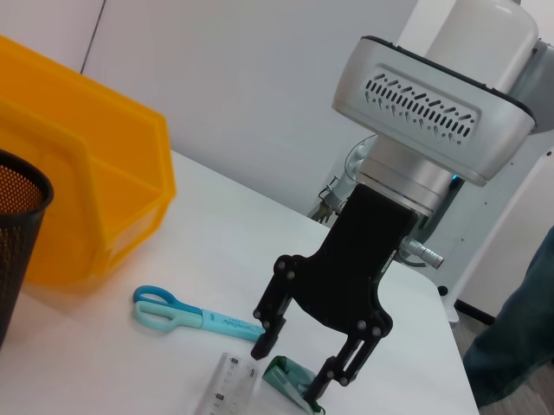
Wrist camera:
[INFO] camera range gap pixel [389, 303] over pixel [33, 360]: 30.7 cm
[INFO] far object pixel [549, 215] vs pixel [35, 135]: Pixel [549, 215]
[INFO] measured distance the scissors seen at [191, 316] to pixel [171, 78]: 46.5 cm
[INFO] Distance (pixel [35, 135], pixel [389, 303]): 43.8 cm
